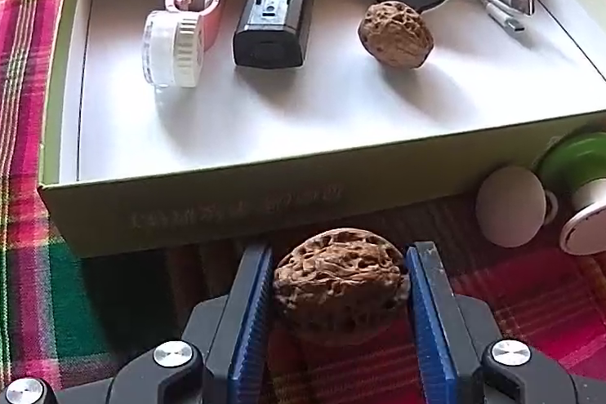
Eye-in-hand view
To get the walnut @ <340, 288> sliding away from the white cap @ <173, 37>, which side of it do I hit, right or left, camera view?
left

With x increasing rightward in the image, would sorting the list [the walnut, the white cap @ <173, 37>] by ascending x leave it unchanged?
no

